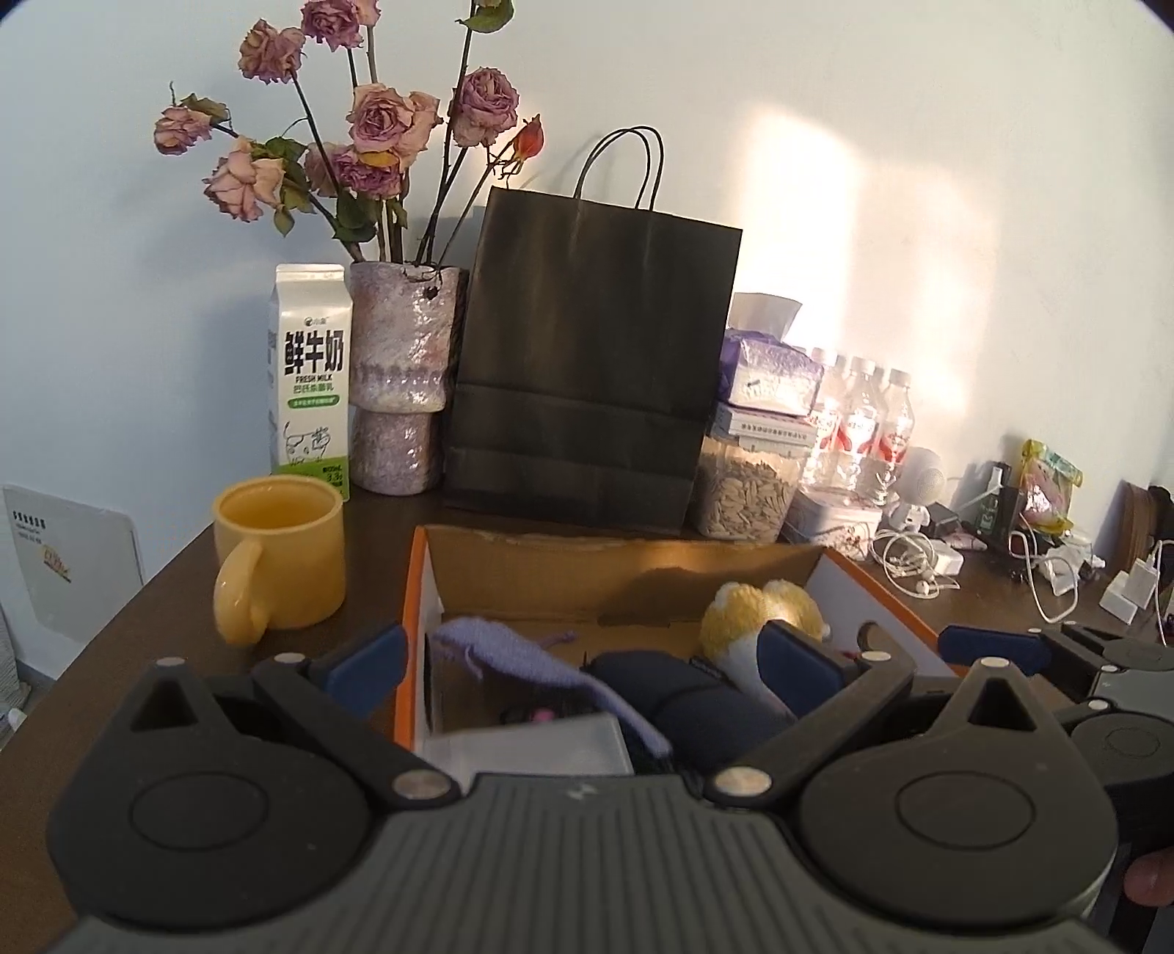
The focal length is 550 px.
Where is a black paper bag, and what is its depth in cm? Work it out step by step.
Pixel: (595, 360)
Edge pixels: (468, 303), (721, 344)
Apparent span = √((721 - 468)² + (344 - 303)²) = 256 px
Real span ≈ 25.0 cm
Depth = focal length × real span / apparent span = 550 × 25.0 / 256 = 53.7 cm
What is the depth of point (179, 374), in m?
0.597
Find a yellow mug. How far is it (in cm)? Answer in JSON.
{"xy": [283, 555], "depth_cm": 30.3}
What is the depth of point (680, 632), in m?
0.406
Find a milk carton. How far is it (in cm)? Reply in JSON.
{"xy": [309, 368], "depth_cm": 44.9}
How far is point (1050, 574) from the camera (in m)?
0.587
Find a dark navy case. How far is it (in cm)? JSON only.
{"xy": [676, 698], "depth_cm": 26.6}
